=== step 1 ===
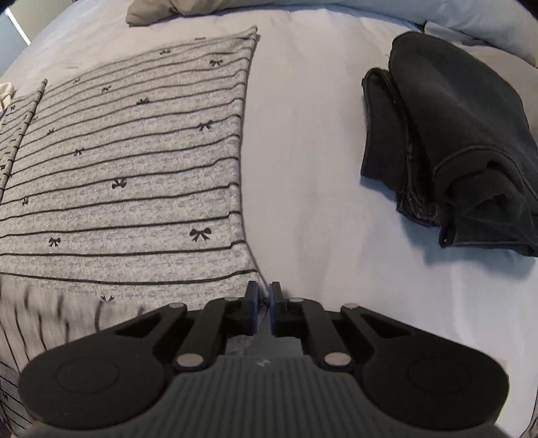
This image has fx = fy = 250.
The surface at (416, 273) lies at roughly 7.4 inches from the camera.
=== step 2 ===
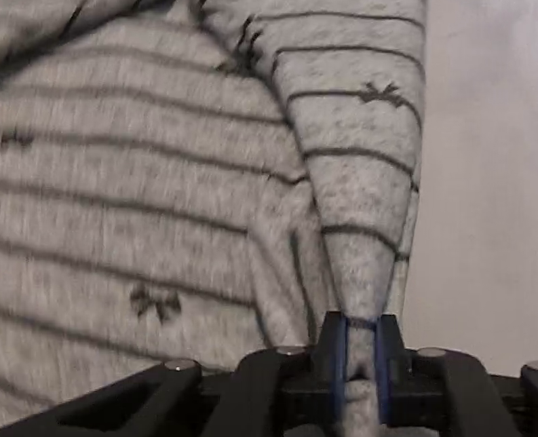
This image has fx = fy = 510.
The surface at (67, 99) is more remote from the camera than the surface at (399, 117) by 1.6 inches.
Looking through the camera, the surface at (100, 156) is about 8.2 inches away.
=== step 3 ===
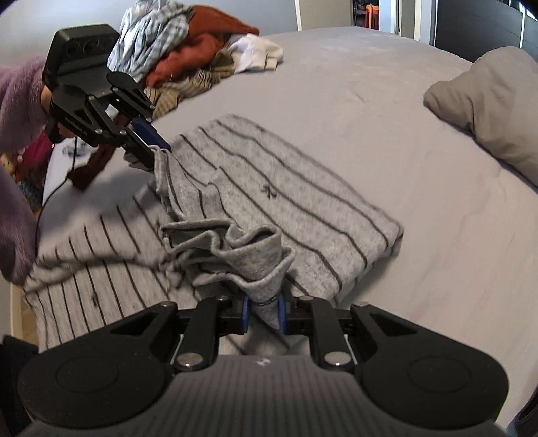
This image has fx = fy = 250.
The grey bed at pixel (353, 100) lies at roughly 16.9 inches from the camera.
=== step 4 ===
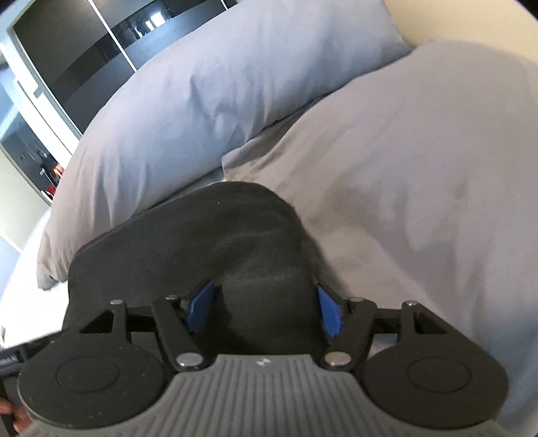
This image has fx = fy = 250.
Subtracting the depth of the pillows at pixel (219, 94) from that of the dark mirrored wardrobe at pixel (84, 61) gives 42.7 inches.
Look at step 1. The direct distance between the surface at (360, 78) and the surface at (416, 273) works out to 9.4 inches.
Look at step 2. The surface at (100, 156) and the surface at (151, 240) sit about 1.9 inches from each other.
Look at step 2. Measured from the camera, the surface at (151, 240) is 7.4 inches away.
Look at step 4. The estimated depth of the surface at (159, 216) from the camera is 6.9 inches.
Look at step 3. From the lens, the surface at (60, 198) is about 14.9 inches away.
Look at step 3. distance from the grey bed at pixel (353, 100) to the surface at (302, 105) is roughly 4.1 inches
